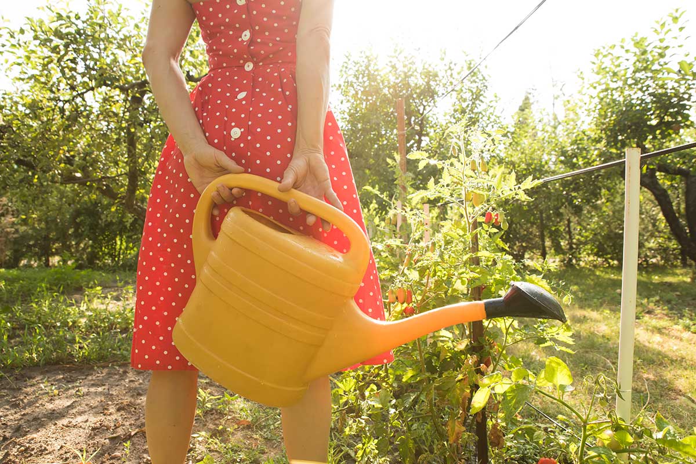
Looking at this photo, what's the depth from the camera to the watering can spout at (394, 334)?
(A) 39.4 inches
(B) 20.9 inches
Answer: A
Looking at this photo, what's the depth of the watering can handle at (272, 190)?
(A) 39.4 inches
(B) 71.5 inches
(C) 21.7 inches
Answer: A
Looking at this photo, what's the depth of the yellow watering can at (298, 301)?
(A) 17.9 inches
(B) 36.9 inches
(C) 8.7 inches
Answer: B
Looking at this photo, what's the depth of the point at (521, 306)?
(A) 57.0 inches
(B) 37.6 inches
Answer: B
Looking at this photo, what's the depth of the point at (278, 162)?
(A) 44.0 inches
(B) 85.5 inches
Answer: A
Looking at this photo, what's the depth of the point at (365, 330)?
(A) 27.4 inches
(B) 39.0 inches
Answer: B
